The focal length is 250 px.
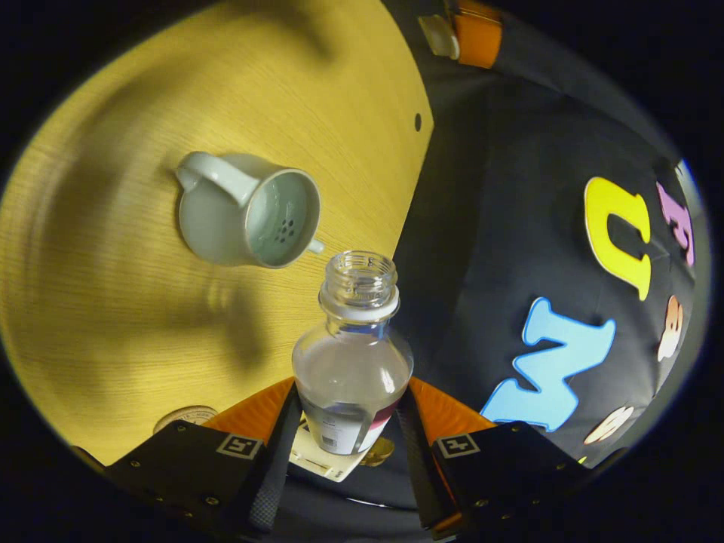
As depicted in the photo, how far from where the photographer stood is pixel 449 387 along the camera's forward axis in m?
0.427

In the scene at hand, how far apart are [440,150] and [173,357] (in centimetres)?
66.5

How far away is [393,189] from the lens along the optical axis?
431 millimetres

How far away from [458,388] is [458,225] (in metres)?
0.390

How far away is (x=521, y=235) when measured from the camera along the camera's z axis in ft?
1.401

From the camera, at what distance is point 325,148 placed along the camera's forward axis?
245 mm

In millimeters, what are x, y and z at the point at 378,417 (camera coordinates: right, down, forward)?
(10, 90, 109)

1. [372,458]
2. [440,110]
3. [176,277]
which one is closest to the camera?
[176,277]

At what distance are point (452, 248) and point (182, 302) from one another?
473 mm

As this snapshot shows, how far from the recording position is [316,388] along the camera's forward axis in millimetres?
100

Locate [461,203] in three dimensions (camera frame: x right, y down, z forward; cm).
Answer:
(22.4, -17.3, 48.5)

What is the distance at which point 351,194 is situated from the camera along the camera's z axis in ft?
1.059

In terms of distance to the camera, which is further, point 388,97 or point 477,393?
point 477,393

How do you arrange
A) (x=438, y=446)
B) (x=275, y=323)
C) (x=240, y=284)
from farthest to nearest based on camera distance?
(x=275, y=323)
(x=240, y=284)
(x=438, y=446)

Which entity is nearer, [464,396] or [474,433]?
[474,433]

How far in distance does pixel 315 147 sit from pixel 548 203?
51.4 centimetres

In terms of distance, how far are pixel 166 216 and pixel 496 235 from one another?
532 mm

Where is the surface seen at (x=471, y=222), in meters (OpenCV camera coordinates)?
(0.237, -0.121, 0.472)

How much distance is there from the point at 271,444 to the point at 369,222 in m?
0.368

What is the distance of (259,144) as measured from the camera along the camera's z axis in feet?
0.559

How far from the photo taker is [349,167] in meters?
0.297

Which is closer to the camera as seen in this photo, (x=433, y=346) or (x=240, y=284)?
(x=240, y=284)

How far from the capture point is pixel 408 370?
0.368 feet
